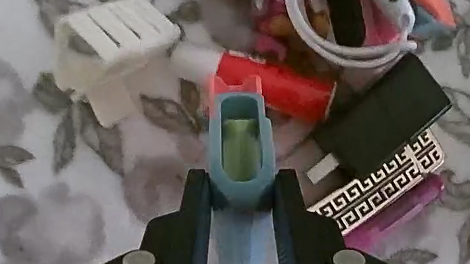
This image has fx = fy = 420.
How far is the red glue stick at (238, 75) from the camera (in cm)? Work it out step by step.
True span: about 7.5 cm
Edge pixels: (171, 54), (329, 104)
Apparent span = sqrt((329 - 171)^2 + (104 - 54)^2) = 166 px
Distance = focal length * true span / apparent span = 420 * 7.5 / 166 = 19.0 cm
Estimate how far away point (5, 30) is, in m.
0.21
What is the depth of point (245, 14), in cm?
21.0
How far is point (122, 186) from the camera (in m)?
0.19
